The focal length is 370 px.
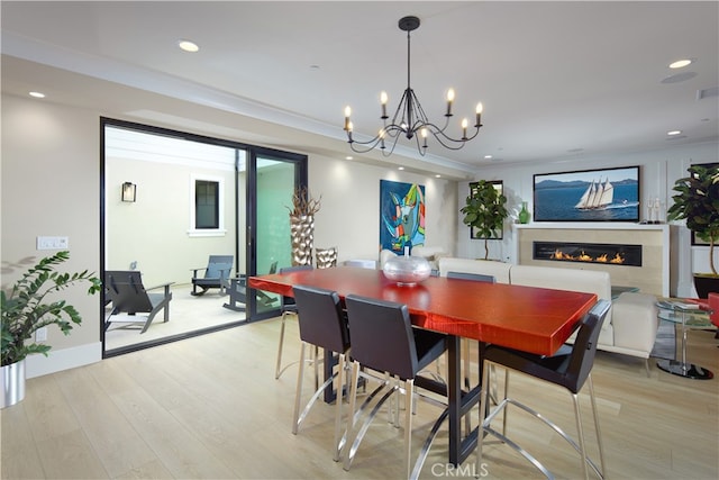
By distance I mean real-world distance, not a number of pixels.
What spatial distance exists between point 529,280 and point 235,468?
2819 mm

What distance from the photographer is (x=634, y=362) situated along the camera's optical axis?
11.2 feet

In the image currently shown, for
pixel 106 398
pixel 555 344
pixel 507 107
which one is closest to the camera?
pixel 555 344

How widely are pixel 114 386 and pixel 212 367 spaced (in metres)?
0.74

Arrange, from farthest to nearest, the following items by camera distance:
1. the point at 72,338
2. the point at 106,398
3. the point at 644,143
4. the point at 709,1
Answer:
the point at 644,143
the point at 72,338
the point at 106,398
the point at 709,1

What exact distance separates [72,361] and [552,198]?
8121mm

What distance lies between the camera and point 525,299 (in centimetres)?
193

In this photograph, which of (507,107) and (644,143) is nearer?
(507,107)

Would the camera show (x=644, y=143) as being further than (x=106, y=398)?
Yes

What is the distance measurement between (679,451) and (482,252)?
666 centimetres

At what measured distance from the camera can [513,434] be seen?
2256mm

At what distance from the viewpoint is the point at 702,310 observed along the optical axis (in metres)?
3.33

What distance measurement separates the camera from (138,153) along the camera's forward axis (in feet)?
21.2

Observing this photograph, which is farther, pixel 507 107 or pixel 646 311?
pixel 507 107

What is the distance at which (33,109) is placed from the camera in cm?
305

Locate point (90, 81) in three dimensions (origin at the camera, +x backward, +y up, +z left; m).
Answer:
(-2.89, 1.24, 2.11)

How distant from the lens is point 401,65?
305 centimetres

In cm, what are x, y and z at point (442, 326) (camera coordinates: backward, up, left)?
(-158, -37, -35)

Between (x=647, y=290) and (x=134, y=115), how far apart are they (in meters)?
8.14

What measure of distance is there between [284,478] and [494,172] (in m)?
7.89

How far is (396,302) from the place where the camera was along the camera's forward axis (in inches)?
65.4

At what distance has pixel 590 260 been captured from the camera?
23.8 ft

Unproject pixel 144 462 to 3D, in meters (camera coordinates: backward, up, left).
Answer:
(-1.99, -1.20, 1.16)
